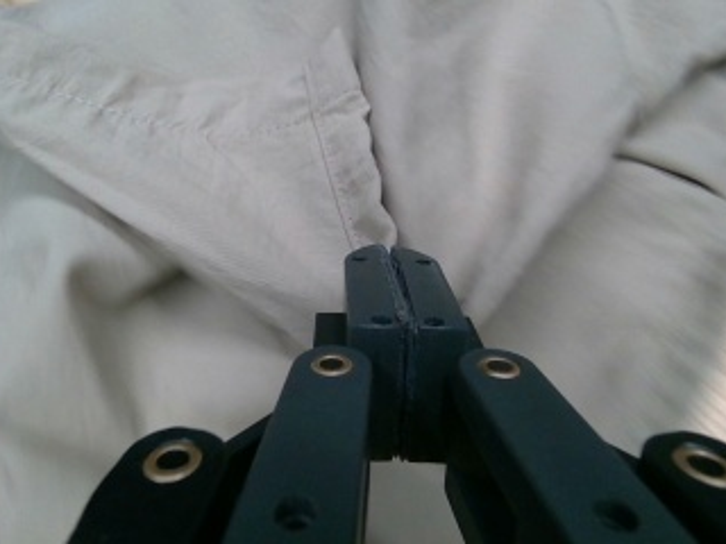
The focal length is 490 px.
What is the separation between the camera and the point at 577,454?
0.058m

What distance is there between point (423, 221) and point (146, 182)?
0.099 metres

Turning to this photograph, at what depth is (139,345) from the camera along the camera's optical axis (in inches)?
6.19

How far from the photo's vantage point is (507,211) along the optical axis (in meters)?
0.165

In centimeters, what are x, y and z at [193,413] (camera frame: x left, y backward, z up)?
(4.7, -13.6, -4.0)

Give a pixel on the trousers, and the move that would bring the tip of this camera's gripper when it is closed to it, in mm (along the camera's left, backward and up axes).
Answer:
[207, 146], offset (63, -70, 56)

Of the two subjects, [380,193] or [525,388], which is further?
[380,193]

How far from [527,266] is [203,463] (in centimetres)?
12.2

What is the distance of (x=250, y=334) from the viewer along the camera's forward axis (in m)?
0.155

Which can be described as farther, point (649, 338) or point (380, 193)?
point (380, 193)

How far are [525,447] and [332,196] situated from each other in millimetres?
124

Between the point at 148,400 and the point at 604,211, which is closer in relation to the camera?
the point at 148,400

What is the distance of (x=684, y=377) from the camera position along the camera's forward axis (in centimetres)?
12.0

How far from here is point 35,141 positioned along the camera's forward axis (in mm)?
177

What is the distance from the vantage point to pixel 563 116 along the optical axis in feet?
0.597

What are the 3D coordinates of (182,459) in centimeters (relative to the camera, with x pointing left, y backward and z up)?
(2.3, -6.2, -2.4)

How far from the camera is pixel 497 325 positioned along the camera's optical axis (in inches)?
5.57
